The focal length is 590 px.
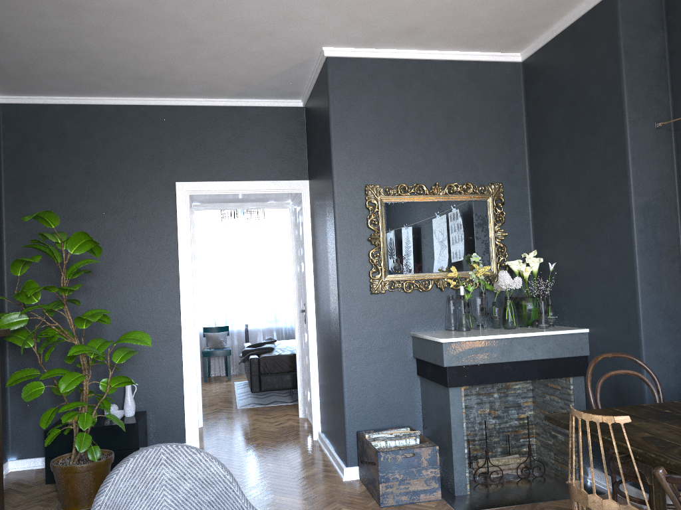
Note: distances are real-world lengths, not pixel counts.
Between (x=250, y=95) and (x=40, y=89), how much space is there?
1644 mm

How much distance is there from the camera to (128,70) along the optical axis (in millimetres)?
4368

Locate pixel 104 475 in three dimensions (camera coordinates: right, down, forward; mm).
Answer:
(-1497, 1344, 3744)

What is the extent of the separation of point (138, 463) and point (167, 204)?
3387 mm

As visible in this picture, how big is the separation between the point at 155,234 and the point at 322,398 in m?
1.97

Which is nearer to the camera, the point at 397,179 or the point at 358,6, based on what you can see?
the point at 358,6

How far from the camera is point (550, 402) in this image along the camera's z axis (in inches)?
160

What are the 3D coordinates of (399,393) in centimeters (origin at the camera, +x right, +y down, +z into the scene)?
(41, 91, 414)

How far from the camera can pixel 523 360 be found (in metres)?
3.69

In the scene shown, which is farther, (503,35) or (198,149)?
(198,149)

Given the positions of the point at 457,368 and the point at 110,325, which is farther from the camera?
the point at 110,325

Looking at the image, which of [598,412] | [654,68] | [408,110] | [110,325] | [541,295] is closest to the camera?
[598,412]

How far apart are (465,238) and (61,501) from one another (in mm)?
3191

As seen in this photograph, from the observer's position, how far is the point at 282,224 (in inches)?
384

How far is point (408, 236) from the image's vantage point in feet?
13.7

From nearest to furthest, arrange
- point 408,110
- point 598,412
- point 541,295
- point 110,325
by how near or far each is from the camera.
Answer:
point 598,412, point 541,295, point 408,110, point 110,325

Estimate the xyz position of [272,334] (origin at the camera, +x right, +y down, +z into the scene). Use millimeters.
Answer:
(-1098, 1139, 9589)

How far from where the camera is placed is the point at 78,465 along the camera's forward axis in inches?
142

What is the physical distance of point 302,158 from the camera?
17.2 ft

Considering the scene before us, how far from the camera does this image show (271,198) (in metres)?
5.85

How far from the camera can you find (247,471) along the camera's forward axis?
14.2 ft

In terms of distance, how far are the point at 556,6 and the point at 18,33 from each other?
3367mm

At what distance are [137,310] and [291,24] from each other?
2631 mm
